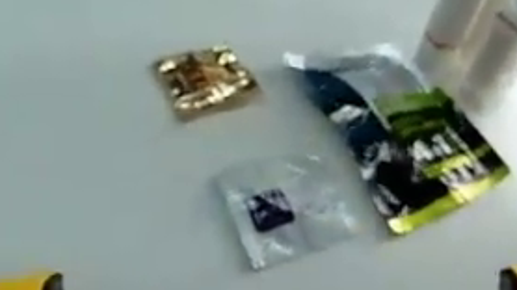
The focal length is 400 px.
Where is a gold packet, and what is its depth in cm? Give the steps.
Location: (205, 82)
Edges: (168, 91), (247, 70)
Apparent size = √((247 − 168)² + (91 − 70)²) = 82 px
Physical size ≈ 6.0 cm
Depth = focal length × physical size ÷ apparent size = 400 × 6.0 ÷ 82 = 29.3 cm
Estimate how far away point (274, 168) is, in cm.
23.0
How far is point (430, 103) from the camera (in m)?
0.287
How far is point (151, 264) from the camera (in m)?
0.177
